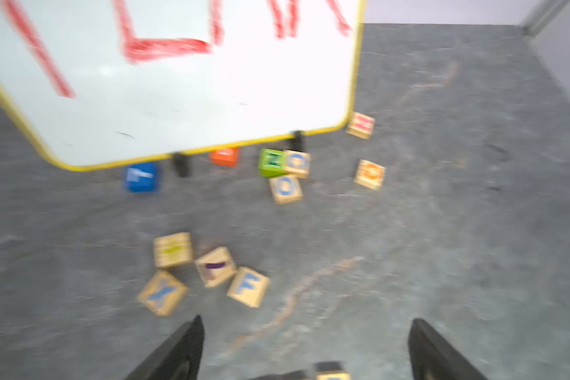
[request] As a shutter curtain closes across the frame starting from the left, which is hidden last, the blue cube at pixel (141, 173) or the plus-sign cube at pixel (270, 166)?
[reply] The plus-sign cube.
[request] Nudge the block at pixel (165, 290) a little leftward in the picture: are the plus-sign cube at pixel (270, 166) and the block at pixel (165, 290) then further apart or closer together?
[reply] Further apart.
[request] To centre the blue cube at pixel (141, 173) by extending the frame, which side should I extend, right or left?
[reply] Left.
